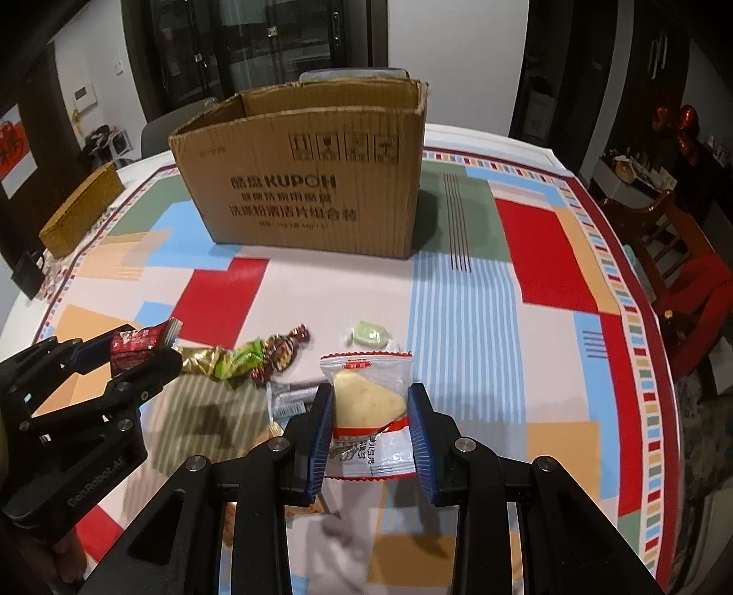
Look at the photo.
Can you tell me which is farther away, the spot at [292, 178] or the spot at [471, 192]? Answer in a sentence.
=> That would be the spot at [471, 192].
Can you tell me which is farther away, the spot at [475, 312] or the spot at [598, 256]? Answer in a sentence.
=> That would be the spot at [598, 256].
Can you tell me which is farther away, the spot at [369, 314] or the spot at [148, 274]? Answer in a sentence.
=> That would be the spot at [148, 274].
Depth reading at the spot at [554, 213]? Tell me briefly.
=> About 32.5 centimeters.
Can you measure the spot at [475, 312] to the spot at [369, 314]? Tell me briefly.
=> Just about 9.2 centimeters.
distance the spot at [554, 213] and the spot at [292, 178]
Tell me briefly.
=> Roughly 35.0 centimeters.
